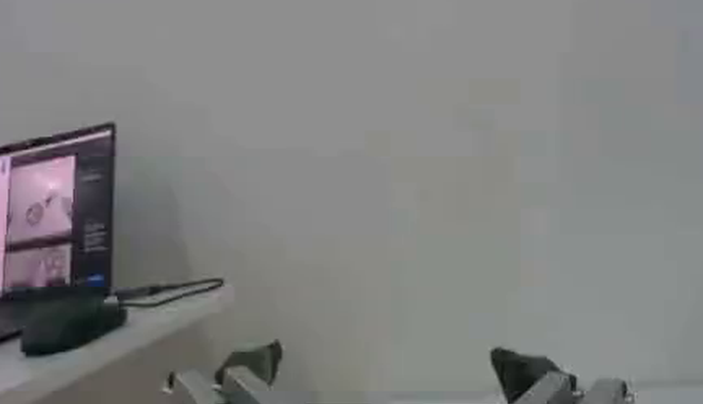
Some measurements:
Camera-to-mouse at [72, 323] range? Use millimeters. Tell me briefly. Around 503 mm.
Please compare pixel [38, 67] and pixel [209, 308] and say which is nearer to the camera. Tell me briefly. It looks like pixel [209, 308] is nearer.
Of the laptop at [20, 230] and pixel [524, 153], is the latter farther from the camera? no
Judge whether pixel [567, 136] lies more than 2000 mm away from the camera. no
